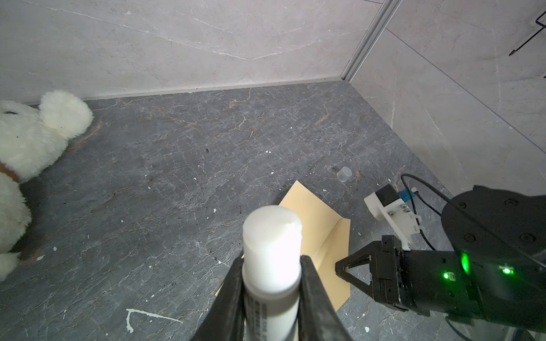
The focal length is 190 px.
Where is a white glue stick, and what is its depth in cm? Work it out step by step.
Position in the image: (272, 226)
Edges: (242, 272), (300, 273)
Size in the image = √((300 - 242)² + (273 - 272)²) = 58 px
Actual size ≈ 2.3 cm
Distance from the camera = focal length × actual size / size in the image = 190 × 2.3 / 58 = 7.5 cm
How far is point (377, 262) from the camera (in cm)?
23.4
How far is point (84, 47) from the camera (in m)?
0.341
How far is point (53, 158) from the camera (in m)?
0.283
